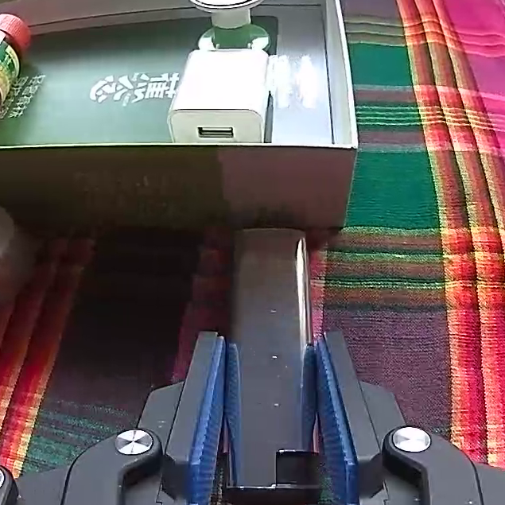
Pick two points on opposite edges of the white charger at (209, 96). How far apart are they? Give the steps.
Real size ≈ 3.3 cm
Opposite edges: (175, 96), (268, 96)
Size in the image = 268 − 175 = 93 px
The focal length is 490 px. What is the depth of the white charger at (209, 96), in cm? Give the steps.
Distance from the camera = focal length × real size / size in the image = 490 × 3.3 / 93 = 17.4 cm
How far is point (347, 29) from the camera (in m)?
0.229
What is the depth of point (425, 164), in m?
0.170
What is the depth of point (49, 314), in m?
0.140
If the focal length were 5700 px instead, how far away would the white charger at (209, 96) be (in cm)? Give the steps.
Distance from the camera = focal length × real size / size in the image = 5700 × 3.3 / 93 = 202.3 cm
